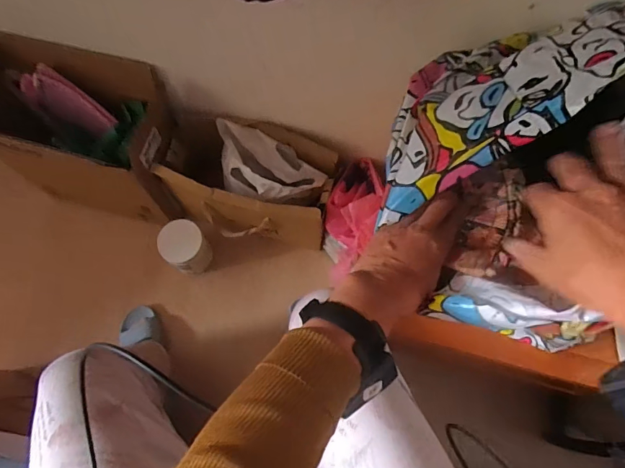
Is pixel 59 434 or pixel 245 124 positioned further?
pixel 245 124

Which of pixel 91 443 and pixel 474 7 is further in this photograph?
pixel 474 7

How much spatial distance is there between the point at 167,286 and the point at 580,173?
3.013ft

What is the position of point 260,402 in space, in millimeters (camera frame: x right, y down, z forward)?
(-34, 111, 272)

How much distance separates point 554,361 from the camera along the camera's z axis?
1.771 feet

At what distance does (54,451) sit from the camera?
406mm

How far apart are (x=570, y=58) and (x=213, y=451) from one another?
417 mm

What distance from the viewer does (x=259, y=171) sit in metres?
0.871

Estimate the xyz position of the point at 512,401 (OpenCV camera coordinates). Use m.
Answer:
(0.421, 0.354, 0.892)

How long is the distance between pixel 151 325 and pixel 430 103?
0.828 m

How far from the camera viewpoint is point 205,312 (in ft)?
3.334

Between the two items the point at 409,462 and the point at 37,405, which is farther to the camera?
the point at 37,405

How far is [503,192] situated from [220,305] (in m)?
0.756

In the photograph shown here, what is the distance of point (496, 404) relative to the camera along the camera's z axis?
899 mm

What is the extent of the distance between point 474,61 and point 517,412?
0.743 meters

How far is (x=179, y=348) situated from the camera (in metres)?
0.975

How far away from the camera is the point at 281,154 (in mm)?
886

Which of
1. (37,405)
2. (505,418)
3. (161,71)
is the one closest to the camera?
(37,405)

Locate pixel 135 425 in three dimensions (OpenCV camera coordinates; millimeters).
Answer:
(-192, 207, 443)

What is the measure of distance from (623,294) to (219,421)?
0.865 ft

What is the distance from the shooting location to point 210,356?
0.979 m

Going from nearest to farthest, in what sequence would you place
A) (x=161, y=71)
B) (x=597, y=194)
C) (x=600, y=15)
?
1. (x=597, y=194)
2. (x=600, y=15)
3. (x=161, y=71)

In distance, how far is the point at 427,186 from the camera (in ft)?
1.393
